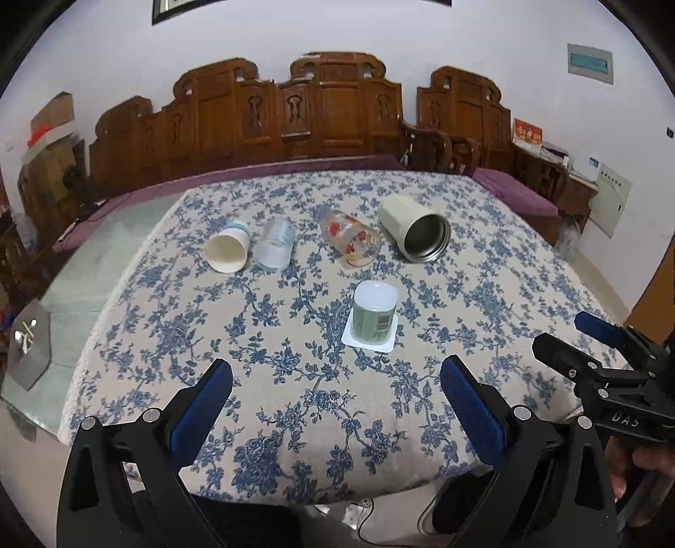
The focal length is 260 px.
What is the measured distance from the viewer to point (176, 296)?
1.173 ft

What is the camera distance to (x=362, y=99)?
1.144 metres

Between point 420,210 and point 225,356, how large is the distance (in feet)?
1.125

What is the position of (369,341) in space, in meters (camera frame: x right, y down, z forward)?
(0.038, 0.064, 0.298)

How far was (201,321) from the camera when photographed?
32.2 centimetres

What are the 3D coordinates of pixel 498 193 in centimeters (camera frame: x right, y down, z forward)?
(71.4, -41.4, 93.5)

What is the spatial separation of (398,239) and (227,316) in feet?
0.918

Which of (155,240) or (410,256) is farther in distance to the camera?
(155,240)

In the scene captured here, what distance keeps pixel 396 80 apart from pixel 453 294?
141.2cm

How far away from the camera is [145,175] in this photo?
1.182 meters

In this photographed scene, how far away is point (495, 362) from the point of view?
0.273 metres

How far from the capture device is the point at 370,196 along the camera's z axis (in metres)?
0.616

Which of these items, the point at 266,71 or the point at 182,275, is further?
the point at 266,71

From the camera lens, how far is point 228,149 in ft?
3.959

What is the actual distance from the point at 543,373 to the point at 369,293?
26.4 cm

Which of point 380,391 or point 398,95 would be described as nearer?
point 380,391

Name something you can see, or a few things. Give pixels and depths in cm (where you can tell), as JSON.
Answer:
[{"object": "white paper cup", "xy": [228, 252], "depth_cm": 38.5}, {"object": "cream steel-lined tumbler", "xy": [415, 230]}, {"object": "green-labelled plastic cup", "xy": [374, 314], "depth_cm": 26.4}, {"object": "clear plastic cup", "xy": [275, 249]}, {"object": "flowered glass", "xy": [350, 245]}]

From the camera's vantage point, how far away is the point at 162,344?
11.34 inches
